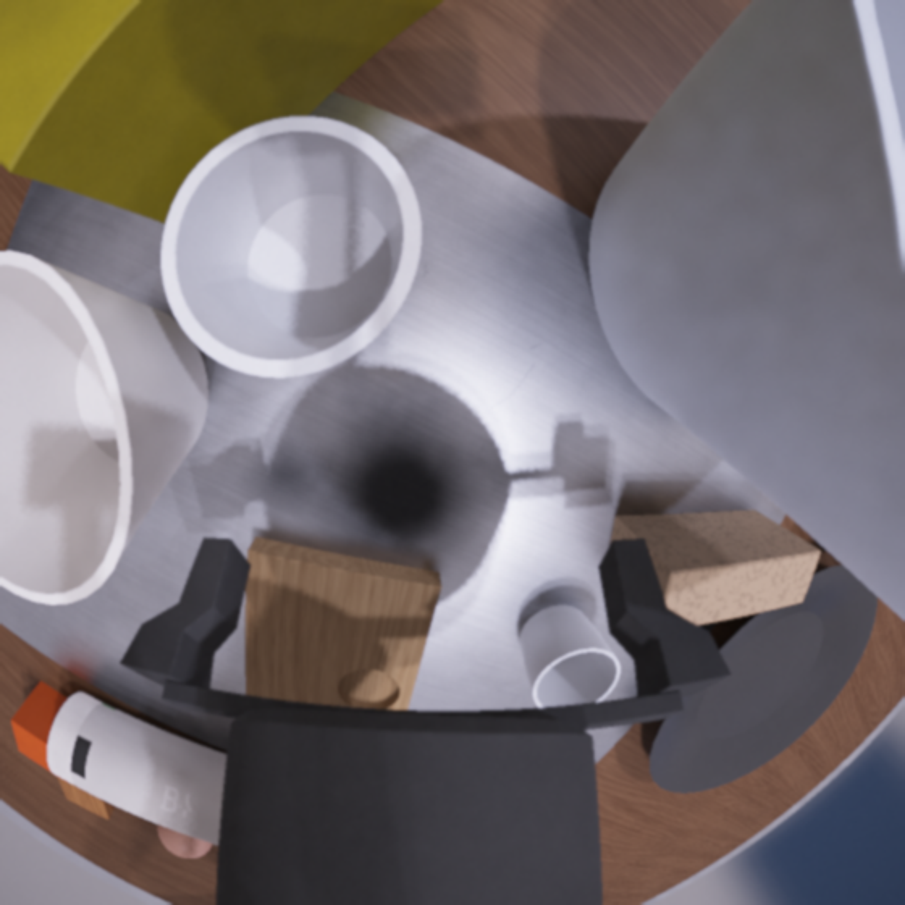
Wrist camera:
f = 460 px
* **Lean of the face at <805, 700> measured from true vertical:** 66 deg
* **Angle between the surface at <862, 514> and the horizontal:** 85 deg
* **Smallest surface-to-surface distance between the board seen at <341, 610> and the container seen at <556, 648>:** 0.041 m
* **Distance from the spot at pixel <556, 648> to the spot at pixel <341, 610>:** 0.083 m
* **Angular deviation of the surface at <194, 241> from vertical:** 1 deg
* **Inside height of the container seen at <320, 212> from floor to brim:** 0.047 m
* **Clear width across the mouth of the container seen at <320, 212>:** 0.058 m
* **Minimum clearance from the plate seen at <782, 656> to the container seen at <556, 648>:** 0.060 m
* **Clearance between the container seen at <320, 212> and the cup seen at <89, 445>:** 0.011 m
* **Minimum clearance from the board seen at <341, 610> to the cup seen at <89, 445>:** 0.039 m
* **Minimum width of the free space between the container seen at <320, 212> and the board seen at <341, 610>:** 0.073 m
